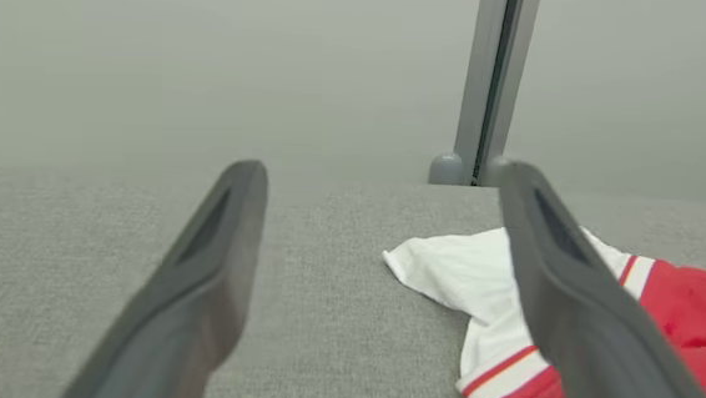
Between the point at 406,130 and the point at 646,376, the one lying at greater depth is the point at 406,130.
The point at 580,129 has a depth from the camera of 0.74 m.
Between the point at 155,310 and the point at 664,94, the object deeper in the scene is the point at 664,94.
